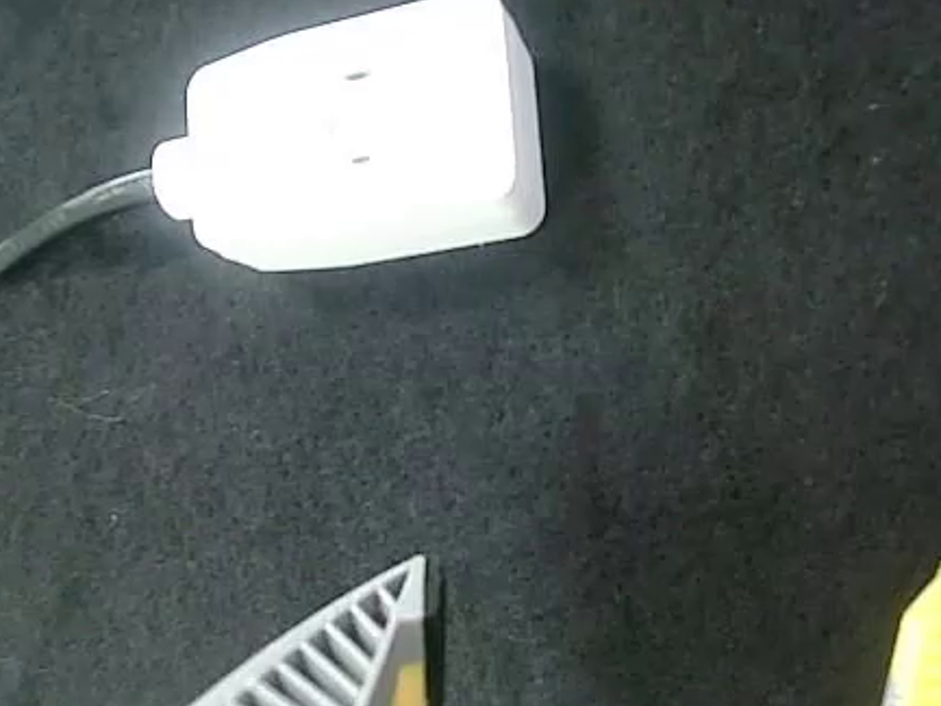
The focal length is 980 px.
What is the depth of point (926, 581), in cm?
11.0
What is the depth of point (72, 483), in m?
0.15
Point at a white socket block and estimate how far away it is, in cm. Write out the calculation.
Position in the image: (359, 133)
Edge pixels: (153, 180), (537, 103)
Apparent size = √((537 − 153)² + (180 − 103)²) = 392 px
True size ≈ 5.1 cm
Distance = focal length × true size ÷ apparent size = 980 × 5.1 ÷ 392 = 12.8 cm
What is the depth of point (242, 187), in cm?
12.2
